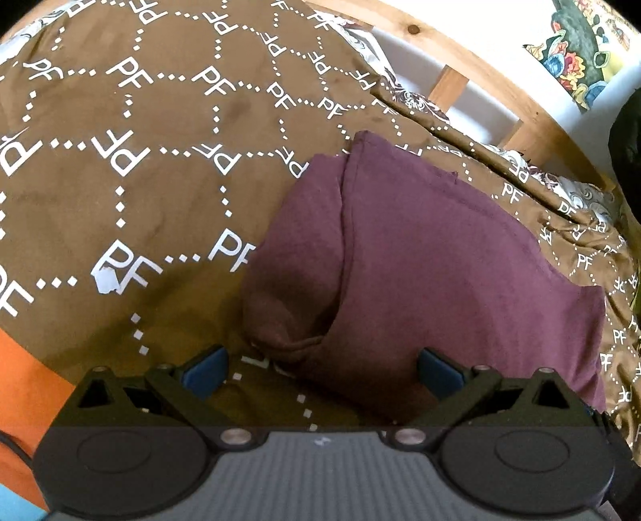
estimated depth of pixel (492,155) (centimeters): 32.9
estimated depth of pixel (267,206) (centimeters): 20.5
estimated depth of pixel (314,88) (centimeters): 27.7
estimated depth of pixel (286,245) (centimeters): 16.4
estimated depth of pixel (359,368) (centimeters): 14.2
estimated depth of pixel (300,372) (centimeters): 14.3
